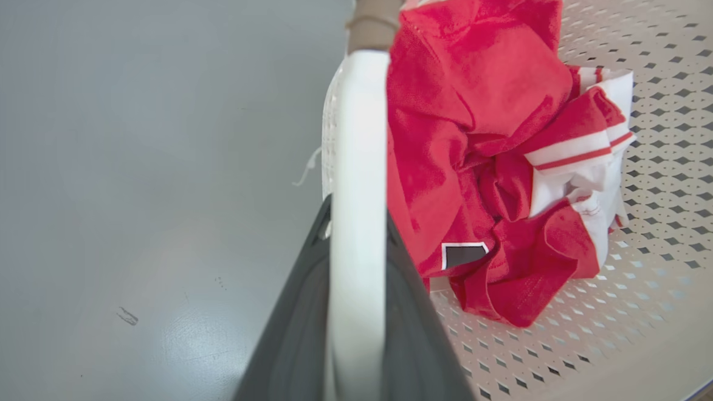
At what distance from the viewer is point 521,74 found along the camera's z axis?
14.4 cm

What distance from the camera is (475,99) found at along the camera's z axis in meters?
0.14

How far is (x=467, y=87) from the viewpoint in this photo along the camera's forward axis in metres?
0.13

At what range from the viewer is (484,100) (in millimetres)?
137
